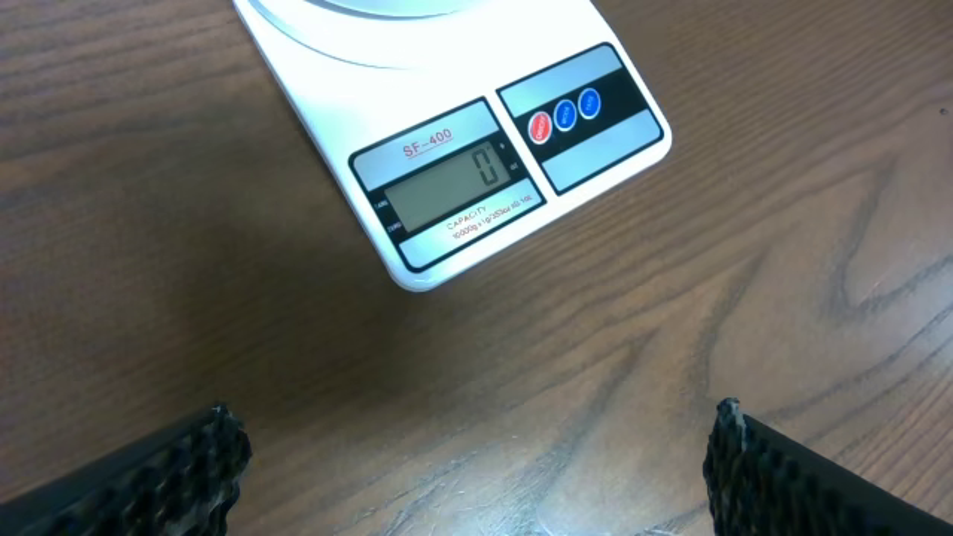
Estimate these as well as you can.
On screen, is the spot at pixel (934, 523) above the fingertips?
No
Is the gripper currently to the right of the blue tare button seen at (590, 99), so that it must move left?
No
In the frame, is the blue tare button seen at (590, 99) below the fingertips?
No
